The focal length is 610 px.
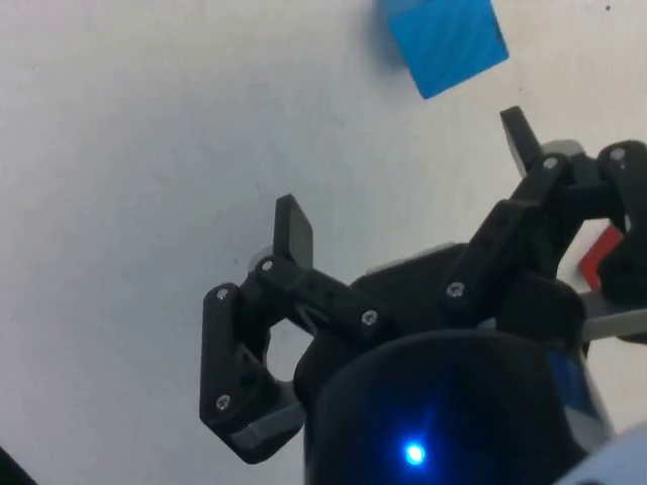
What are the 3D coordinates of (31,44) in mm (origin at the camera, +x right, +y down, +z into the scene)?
(-170, -121, 359)

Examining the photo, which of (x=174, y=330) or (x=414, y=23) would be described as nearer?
(x=414, y=23)

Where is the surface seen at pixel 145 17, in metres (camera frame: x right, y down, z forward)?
(-0.102, -0.133, 0.351)

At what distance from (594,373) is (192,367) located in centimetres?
35.4

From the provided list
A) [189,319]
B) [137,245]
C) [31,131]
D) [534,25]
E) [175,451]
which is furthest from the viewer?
[175,451]

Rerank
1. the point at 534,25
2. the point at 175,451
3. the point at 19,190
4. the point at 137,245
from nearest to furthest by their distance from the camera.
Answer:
the point at 534,25, the point at 19,190, the point at 137,245, the point at 175,451

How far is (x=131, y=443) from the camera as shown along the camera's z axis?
595 mm

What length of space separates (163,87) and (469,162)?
0.666 ft

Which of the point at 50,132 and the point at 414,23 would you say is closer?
the point at 414,23

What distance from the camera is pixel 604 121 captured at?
1.308 feet

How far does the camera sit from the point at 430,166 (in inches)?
16.34

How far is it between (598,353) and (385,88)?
314 millimetres

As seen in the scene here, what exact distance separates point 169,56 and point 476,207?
0.748 feet

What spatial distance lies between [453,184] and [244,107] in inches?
5.94

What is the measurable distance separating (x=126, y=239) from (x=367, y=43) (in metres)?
0.219

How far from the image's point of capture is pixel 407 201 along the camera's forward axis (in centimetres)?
43.2

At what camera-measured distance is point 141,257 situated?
0.456 metres

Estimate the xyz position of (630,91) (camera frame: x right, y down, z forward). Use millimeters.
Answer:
(190, -101, 387)

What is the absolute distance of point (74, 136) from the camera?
39.5 cm

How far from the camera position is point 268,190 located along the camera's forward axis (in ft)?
1.388

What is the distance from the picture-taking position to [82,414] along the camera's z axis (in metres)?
0.567

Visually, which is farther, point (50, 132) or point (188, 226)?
point (188, 226)

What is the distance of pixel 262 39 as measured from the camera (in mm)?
360
